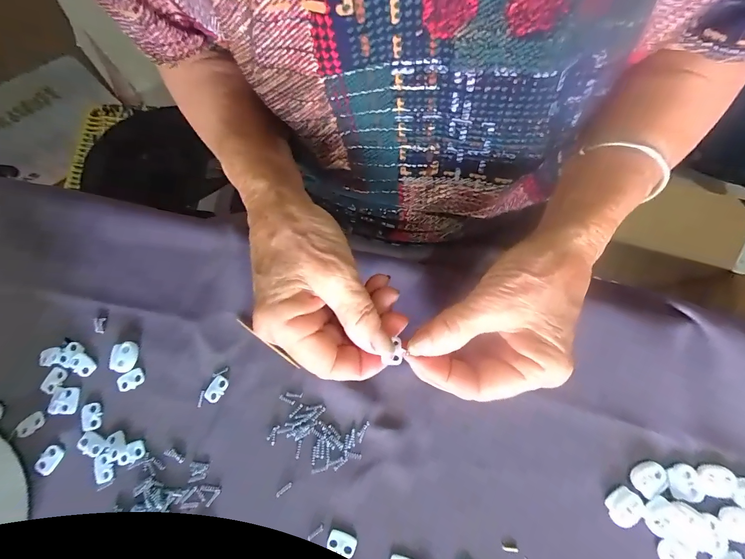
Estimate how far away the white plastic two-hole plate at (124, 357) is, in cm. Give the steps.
Edges: (123, 342), (123, 373)
Real size ≈ 2.3 cm
Apparent size = 373 − 342 = 31 px
Focal length ≈ 350 px
Distance from the camera = focal length × real size ÷ apparent size = 350 × 2.3 ÷ 31 = 26.0 cm
